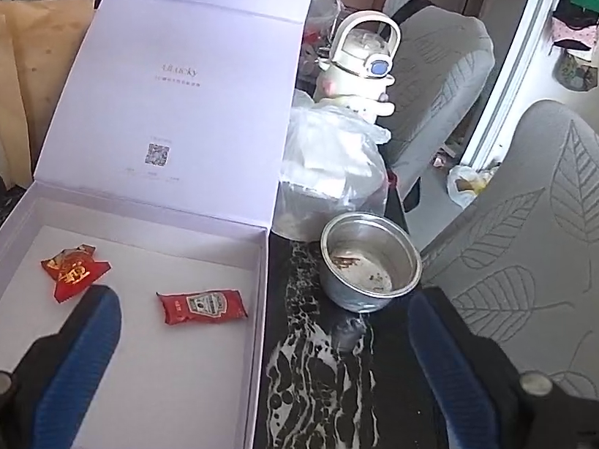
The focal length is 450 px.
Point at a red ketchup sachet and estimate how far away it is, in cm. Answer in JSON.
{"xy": [202, 307], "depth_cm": 36.8}
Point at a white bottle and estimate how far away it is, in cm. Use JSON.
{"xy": [358, 62], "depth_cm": 57.0}
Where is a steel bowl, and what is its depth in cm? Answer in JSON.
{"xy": [369, 261], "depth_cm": 45.0}
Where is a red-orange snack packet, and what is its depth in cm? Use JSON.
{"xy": [73, 268], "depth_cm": 33.2}
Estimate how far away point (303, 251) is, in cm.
46.2
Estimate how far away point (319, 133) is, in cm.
44.0
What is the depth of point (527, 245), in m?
0.445
